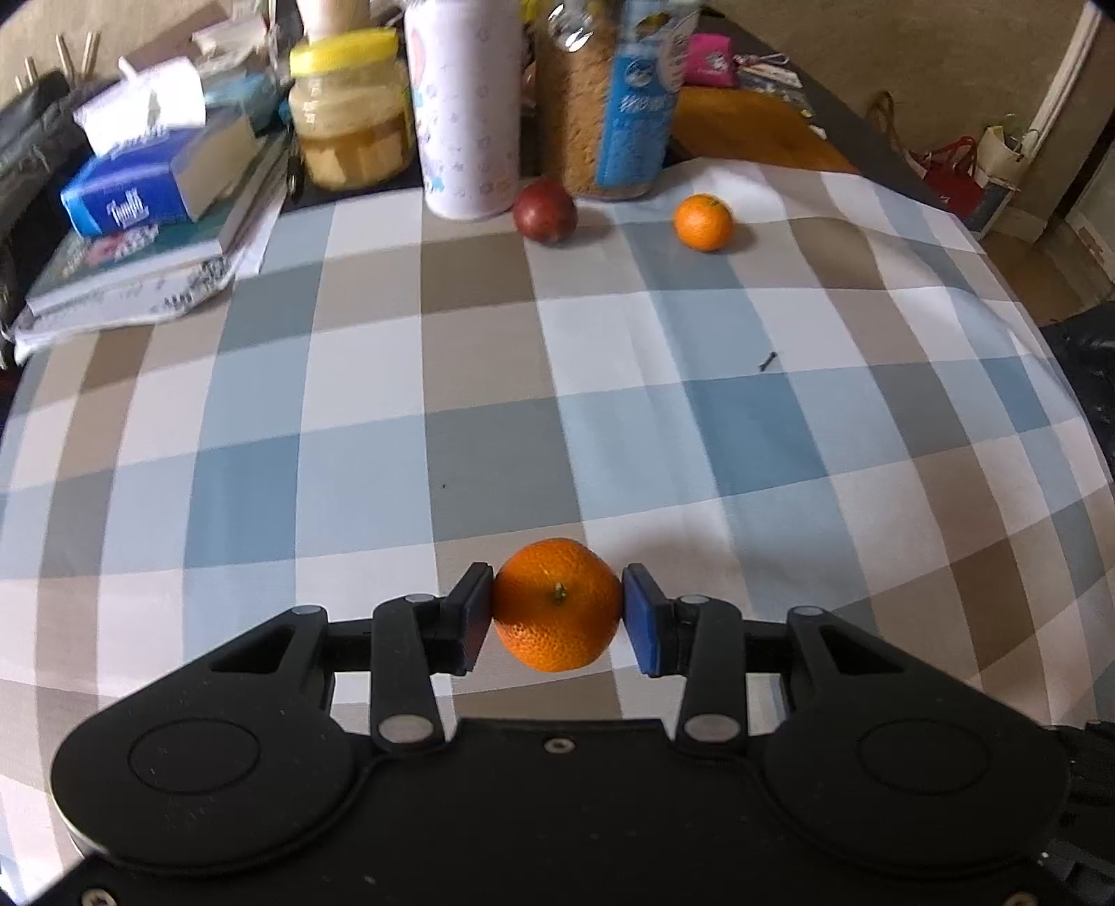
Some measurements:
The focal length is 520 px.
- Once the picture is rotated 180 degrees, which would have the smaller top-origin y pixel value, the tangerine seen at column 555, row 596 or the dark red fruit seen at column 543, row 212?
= the tangerine
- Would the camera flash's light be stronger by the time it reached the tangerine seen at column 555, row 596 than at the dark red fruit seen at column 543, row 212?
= yes
